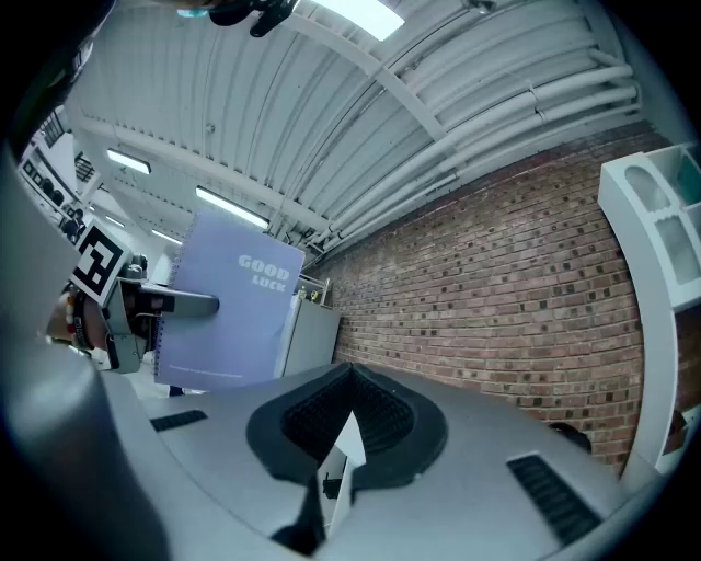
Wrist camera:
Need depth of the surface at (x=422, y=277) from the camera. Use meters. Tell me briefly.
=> Close to 1.2 m.
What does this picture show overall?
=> A fisheye view from a gripper shows a spiral notebook held up by another gripper in a room with a brick wall, a white ribbed ceiling and bright lights.
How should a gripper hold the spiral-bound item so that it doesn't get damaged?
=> Pinch it gently but firmly across the covers, keeping the pages together and taking care not to bend the spiral binding.
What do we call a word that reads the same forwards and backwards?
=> It is called a palindrome.
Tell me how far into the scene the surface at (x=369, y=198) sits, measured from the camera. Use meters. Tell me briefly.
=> Estimated at 1.5 m.
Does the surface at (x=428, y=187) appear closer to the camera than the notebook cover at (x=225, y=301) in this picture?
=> No
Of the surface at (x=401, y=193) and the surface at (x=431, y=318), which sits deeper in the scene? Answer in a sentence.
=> The surface at (x=401, y=193) is farther.
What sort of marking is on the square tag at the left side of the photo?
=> It has a blocky black-and-white pattern, like a fiducial marker.
